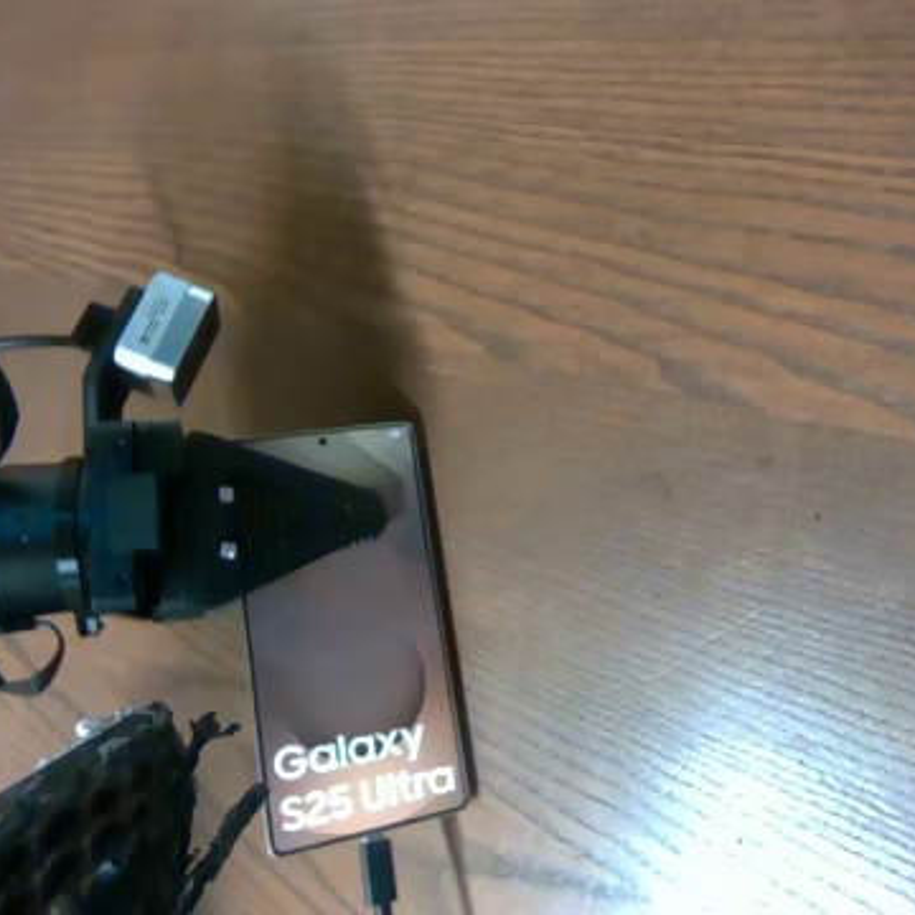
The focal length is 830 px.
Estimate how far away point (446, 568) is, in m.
0.351
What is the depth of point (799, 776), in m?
0.272
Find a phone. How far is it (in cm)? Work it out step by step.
Location: (357, 690)
Edges: (249, 648), (446, 625)
Span in the image = √((446 − 249)² + (648 − 625)²) = 198 px
Physical span ≈ 7.8 cm
Depth = focal length × physical span / span in the image = 830 × 7.8 / 198 = 32.7 cm
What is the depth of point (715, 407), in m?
0.296
